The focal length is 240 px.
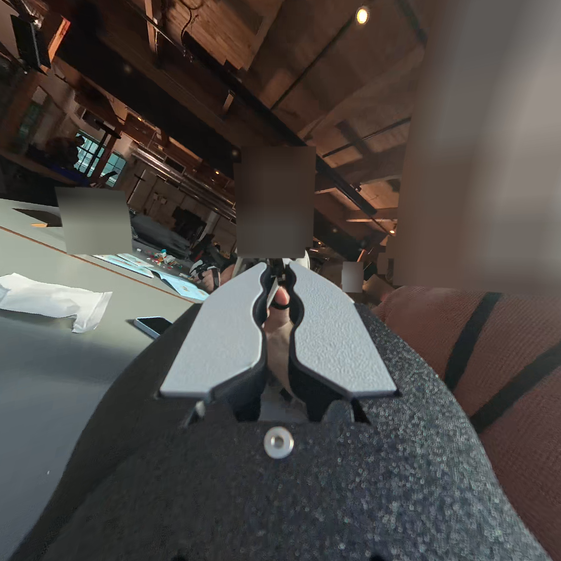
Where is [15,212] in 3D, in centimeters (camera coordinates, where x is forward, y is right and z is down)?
(70.7, -79.5, -20.3)

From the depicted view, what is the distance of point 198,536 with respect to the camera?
1.51 inches

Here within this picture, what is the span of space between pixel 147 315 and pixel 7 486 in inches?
14.25

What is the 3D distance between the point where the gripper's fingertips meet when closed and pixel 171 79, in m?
5.547

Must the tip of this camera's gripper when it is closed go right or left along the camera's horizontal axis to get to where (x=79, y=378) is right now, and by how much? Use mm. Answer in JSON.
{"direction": "left", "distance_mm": 206}

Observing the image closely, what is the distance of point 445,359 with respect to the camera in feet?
0.864

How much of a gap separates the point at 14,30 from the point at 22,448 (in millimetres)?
3314

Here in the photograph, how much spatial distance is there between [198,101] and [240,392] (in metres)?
5.555

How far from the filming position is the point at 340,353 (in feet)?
0.242

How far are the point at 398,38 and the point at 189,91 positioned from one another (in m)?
3.558

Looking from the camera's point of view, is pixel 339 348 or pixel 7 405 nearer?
pixel 339 348

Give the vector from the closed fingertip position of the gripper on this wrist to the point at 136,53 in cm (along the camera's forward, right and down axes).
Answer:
(366.5, -233.3, -366.7)

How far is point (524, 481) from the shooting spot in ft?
0.531

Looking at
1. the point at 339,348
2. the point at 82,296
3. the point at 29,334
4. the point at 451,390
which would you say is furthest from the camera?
the point at 82,296

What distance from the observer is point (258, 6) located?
256.4 cm

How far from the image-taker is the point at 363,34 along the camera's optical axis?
2.329 meters

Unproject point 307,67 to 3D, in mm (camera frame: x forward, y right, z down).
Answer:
(2920, 335, -2637)

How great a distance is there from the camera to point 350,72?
2.747 metres

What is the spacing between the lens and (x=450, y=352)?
0.862 ft

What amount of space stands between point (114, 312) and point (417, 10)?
311.2cm

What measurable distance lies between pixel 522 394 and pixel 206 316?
0.853 ft

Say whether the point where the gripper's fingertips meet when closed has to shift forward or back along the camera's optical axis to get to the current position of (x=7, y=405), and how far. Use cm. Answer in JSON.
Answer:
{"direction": "forward", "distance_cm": 3.9}

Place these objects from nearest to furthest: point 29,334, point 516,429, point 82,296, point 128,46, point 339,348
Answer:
1. point 339,348
2. point 516,429
3. point 29,334
4. point 82,296
5. point 128,46

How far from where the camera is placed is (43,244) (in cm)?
57.3

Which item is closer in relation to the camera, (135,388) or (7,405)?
(135,388)

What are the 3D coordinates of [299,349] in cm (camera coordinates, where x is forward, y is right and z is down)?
(7.6, 0.6, 2.2)

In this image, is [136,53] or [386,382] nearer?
[386,382]
